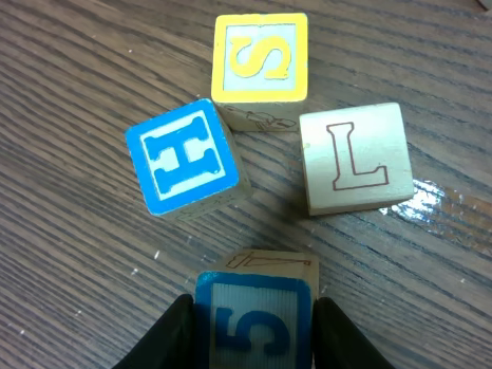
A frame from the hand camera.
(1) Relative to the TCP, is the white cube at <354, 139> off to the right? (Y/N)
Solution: Y
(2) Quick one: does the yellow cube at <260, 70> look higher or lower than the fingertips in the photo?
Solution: higher
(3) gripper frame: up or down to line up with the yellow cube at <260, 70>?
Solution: up
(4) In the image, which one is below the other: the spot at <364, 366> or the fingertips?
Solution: the spot at <364, 366>
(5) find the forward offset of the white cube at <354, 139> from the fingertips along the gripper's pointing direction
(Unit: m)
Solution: 0.027 m
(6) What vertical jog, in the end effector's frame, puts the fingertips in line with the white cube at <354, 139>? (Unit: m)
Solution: up 0.042 m
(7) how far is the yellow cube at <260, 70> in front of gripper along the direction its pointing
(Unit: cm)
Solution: 4.2 cm
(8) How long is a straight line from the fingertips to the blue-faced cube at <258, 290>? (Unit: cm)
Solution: 1.8 cm
